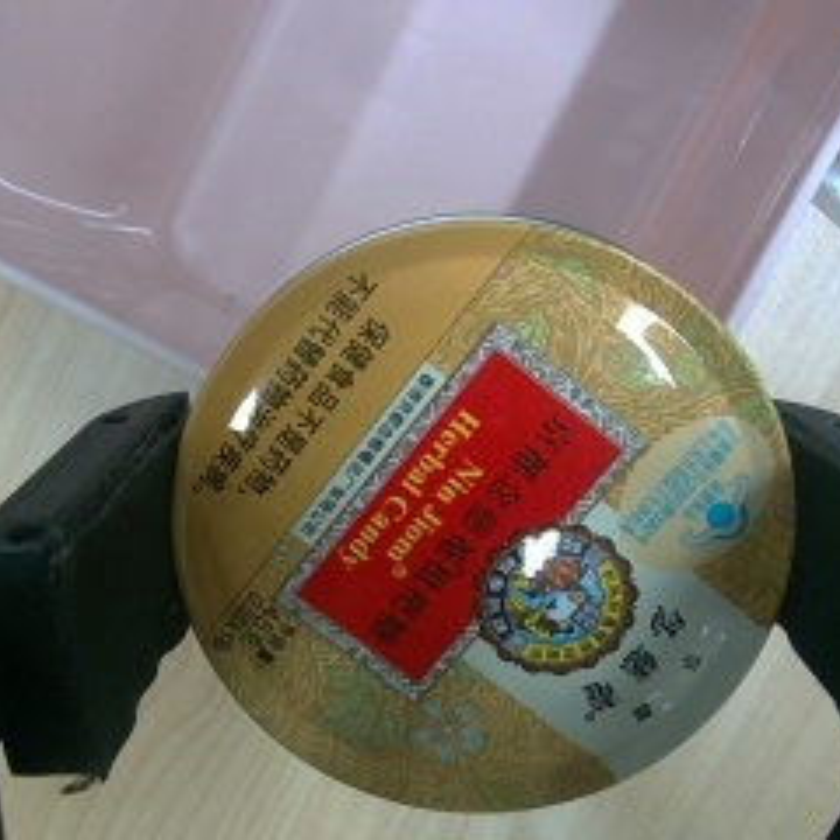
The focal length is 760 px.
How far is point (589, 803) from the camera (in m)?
0.27
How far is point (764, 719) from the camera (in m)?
0.27
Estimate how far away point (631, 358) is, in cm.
7.9
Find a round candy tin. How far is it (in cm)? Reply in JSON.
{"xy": [484, 467], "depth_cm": 8.1}
